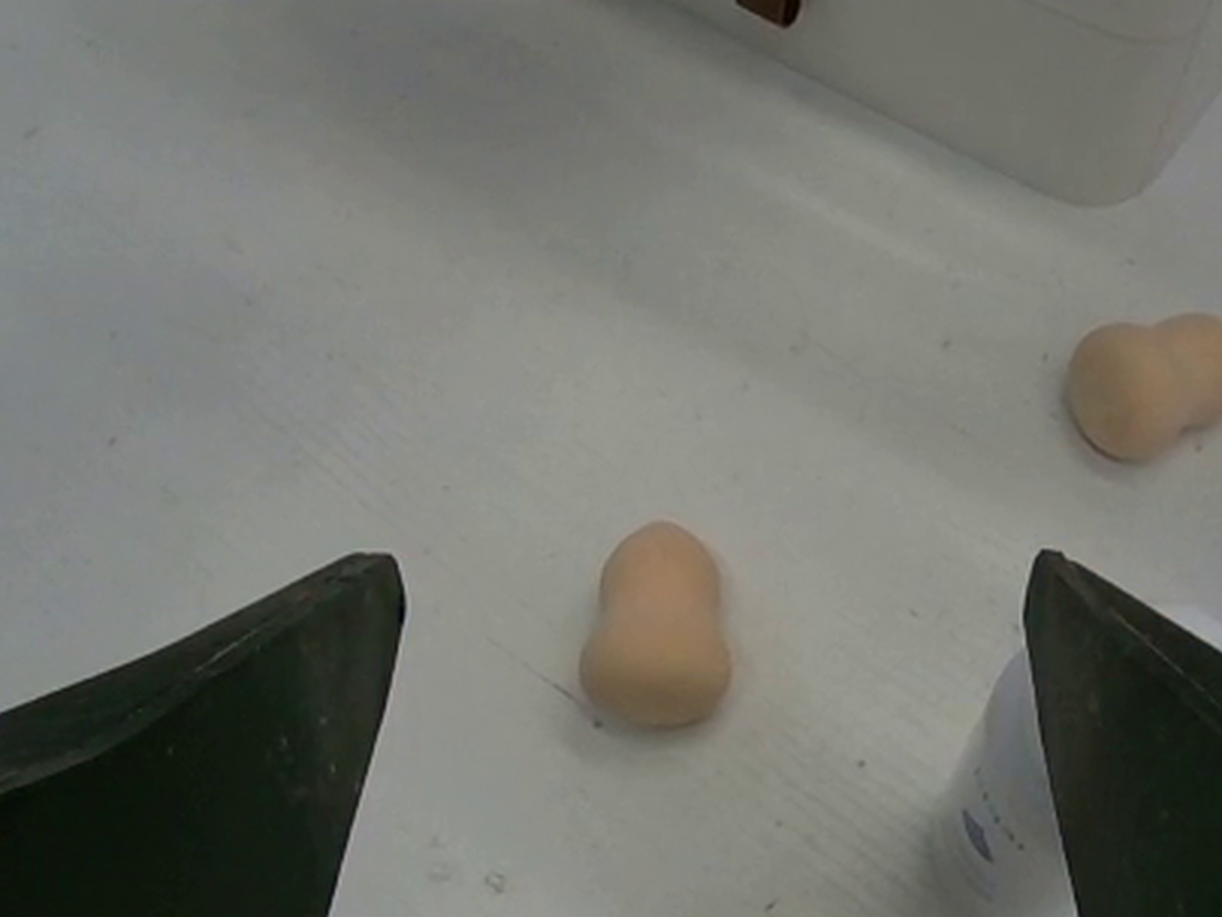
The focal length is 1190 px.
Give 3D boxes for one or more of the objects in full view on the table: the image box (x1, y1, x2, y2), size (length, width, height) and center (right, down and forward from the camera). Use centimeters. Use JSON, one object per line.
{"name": "beige peanut-shaped object", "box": [579, 522, 733, 727], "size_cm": [5.1, 3.7, 3.5], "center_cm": [1.4, 4.6, 31.9]}

